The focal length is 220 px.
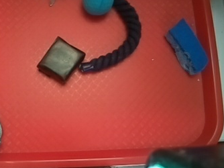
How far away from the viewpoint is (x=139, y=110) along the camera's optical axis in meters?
0.310

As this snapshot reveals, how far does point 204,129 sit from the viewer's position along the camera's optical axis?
0.322 m

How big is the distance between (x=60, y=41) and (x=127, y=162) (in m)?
0.176

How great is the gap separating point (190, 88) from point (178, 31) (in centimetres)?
8.1

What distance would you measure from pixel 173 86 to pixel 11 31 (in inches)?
9.31

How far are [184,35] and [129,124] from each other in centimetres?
14.0

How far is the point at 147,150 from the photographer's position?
299 millimetres

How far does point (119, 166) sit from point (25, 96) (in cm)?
15.5

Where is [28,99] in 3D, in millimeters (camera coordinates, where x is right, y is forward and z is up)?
(-110, 282, -20)

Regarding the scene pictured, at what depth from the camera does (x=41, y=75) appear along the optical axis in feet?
0.956

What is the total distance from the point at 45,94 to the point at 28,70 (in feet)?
0.137

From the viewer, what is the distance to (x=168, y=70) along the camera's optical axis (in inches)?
12.89

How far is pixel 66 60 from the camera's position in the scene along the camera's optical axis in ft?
0.919

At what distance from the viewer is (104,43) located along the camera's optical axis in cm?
31.5

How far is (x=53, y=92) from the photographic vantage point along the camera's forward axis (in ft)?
0.953

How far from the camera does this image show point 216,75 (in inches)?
12.91

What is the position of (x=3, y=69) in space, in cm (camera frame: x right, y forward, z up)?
(-14.5, 28.2, 2.1)

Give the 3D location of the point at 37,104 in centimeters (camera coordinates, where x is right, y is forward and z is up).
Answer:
(-9.7, 28.4, -2.6)
